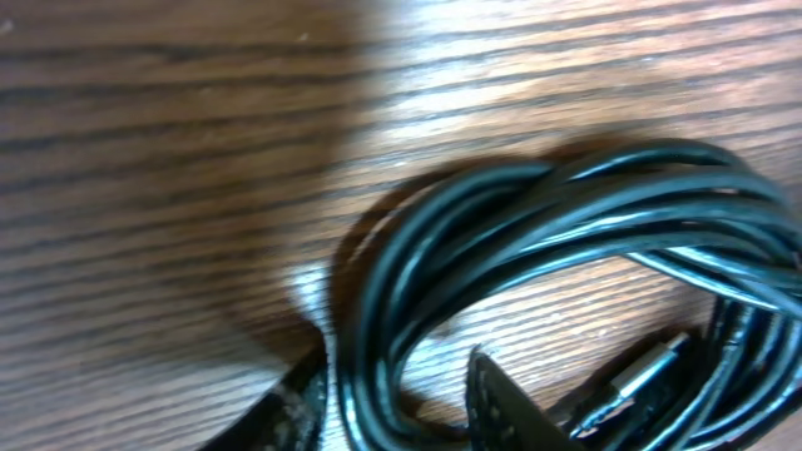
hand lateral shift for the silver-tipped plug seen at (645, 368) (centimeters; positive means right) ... 7.7
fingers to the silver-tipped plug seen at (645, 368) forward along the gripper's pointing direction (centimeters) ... 2.4
